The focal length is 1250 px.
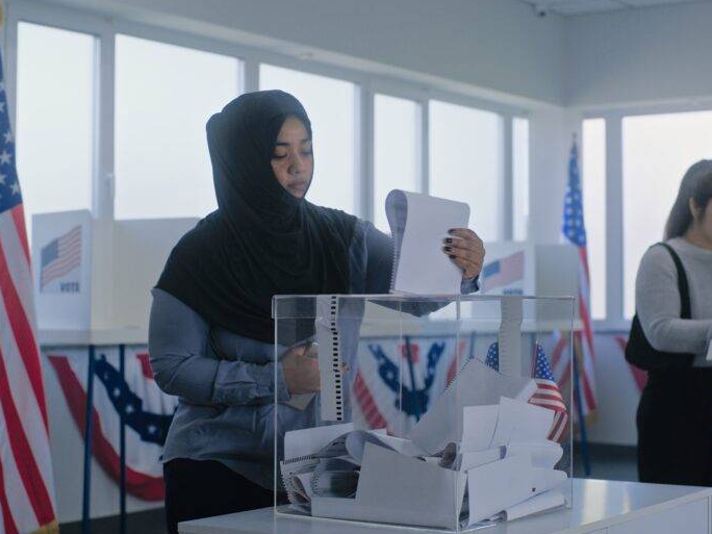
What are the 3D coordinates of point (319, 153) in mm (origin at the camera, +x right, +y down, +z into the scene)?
(-212, -650, 7183)

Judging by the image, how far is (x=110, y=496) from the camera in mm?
5794

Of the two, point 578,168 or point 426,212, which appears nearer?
point 426,212

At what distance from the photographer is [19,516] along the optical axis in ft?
13.6

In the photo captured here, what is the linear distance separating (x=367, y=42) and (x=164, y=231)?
2.22m

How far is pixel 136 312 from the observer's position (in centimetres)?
531

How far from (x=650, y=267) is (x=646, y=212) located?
5694 mm

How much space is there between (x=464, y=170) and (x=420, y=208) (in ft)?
22.4

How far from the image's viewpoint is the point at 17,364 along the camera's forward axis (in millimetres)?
4152

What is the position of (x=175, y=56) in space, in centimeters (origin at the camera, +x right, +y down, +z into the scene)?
(-91, -106, 633)

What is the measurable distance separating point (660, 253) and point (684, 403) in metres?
0.40

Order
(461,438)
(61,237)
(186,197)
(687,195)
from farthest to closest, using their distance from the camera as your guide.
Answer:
1. (186,197)
2. (61,237)
3. (687,195)
4. (461,438)

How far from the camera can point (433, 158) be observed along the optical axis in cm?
820

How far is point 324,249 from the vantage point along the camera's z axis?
2079 millimetres

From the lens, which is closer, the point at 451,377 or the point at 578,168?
the point at 451,377

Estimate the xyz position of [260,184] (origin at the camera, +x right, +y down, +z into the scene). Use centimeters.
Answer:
(-15, -13, 201)

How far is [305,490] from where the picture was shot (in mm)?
1692

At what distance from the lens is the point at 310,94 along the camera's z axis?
283 inches

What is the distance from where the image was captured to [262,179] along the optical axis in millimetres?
2007

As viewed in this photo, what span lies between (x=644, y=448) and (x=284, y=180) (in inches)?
67.6

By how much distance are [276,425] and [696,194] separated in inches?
79.6

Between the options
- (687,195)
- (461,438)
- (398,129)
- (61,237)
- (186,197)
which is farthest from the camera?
(398,129)

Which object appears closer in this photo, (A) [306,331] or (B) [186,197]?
(A) [306,331]
